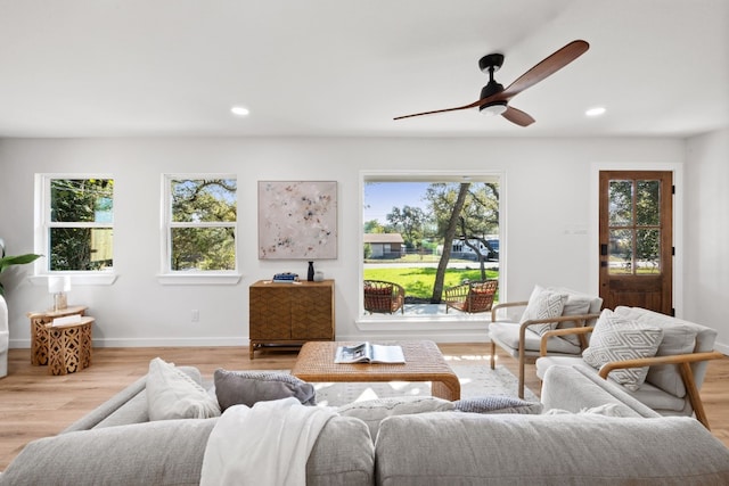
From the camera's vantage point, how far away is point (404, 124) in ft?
11.7

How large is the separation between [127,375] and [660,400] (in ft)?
13.4

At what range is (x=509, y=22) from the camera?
1.85m

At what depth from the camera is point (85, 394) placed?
9.36 feet

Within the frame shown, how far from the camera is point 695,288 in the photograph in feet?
13.0

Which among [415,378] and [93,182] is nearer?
[415,378]

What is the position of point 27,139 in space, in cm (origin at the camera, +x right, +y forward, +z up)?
(-384, 397, 118)

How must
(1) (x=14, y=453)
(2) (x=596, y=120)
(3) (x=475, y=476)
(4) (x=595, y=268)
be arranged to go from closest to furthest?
(3) (x=475, y=476) → (1) (x=14, y=453) → (2) (x=596, y=120) → (4) (x=595, y=268)

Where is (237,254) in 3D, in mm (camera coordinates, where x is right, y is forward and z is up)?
(-1473, 4035, -132)

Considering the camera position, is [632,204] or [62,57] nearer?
[62,57]

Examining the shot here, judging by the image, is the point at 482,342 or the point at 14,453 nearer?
the point at 14,453

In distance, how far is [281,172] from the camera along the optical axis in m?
4.04

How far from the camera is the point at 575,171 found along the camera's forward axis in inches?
160

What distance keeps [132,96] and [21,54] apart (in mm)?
696

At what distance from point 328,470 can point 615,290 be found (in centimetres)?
449

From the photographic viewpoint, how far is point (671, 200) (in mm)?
4055

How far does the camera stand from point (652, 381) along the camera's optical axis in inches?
80.4

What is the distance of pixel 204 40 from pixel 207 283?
8.97 ft

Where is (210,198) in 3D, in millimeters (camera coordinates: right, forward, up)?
(-1843, 4156, 531)

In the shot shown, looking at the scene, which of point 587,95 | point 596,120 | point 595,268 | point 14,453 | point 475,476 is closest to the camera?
point 475,476

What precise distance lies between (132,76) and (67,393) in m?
2.58

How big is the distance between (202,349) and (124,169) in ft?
7.41

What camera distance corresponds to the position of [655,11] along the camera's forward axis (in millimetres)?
1784
